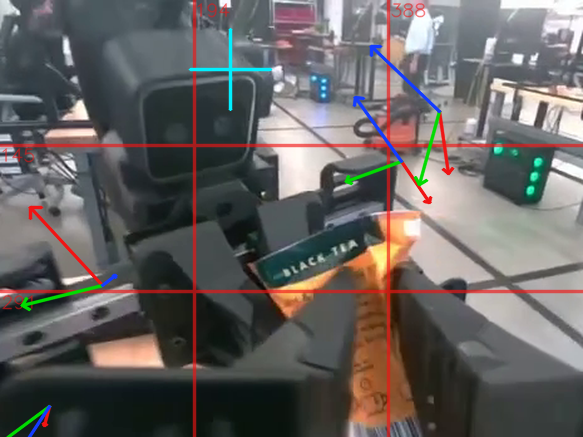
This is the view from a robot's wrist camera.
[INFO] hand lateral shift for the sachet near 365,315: Left by 0.2 centimeters.
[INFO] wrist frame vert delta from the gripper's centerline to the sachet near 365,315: Down by 0.3 centimeters.
